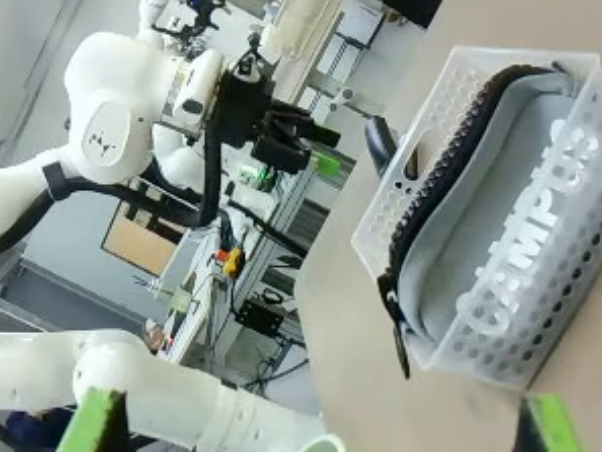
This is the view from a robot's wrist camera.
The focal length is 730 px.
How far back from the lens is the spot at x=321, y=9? around 2270 millimeters
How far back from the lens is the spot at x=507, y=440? around 441 millimeters
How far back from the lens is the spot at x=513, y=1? around 788 millimeters
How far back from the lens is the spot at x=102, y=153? around 818 millimeters
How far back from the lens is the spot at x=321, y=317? around 935 millimeters
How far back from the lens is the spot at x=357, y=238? around 687 millimeters
